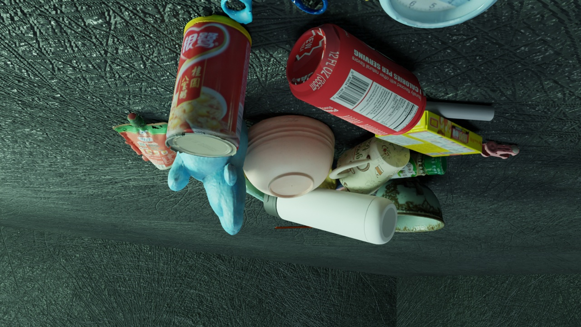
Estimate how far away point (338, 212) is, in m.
0.65
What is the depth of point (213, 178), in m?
0.50
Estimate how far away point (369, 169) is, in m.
0.59
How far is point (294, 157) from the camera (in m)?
0.58
